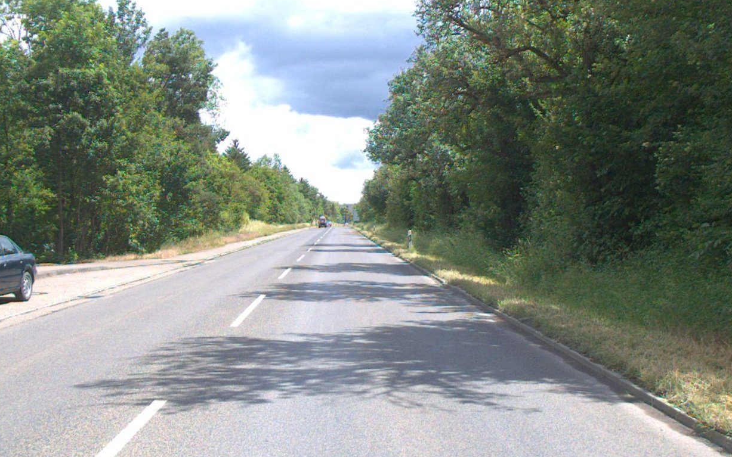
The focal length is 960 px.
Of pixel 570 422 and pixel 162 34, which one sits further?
pixel 162 34

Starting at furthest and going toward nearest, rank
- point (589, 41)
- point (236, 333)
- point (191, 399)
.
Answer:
point (589, 41), point (236, 333), point (191, 399)

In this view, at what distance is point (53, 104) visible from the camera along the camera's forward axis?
4120 cm

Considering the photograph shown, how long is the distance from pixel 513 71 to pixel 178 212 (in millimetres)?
30957

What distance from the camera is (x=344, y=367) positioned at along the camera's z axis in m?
10.1

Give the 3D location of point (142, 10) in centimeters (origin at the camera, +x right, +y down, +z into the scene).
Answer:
(-1057, -984, 4540)

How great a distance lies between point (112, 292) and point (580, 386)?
1677 centimetres

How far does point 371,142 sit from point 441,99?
3156cm

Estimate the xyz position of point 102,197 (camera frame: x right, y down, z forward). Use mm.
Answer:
(-11653, -1312, 42656)

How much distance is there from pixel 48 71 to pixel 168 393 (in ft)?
122

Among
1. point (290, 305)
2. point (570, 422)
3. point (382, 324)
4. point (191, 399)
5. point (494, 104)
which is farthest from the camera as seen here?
point (494, 104)

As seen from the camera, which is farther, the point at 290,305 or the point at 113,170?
the point at 113,170

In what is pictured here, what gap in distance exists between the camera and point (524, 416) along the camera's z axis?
7.79m

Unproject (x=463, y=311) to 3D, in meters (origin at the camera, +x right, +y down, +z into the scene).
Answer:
(1.68, 1.38, 16.72)

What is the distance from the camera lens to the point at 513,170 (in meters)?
31.5

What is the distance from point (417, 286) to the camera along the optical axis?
2375cm

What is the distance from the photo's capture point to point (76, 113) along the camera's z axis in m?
41.7

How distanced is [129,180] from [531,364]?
3377cm

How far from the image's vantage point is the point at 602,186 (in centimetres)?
2211

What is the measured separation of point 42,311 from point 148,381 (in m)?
10.4

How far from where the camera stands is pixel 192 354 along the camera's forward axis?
1119cm

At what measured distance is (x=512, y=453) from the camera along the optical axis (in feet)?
21.2

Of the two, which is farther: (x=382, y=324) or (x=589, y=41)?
(x=589, y=41)
